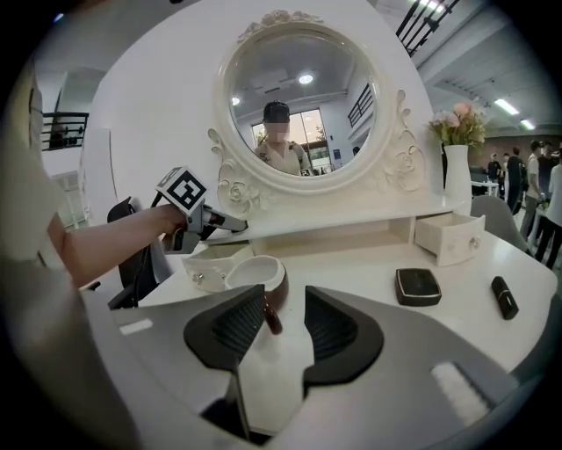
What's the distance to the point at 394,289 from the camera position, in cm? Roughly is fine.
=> It's roughly 16 cm from the lens.
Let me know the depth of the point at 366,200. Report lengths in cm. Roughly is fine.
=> About 33 cm from the camera.
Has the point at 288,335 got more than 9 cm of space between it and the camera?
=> Yes.
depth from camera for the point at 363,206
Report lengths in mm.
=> Roughly 329 mm from the viewpoint.
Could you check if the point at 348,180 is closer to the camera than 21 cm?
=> No.
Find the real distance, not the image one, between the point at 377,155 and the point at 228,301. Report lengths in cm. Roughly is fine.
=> Straight line: 42 cm.
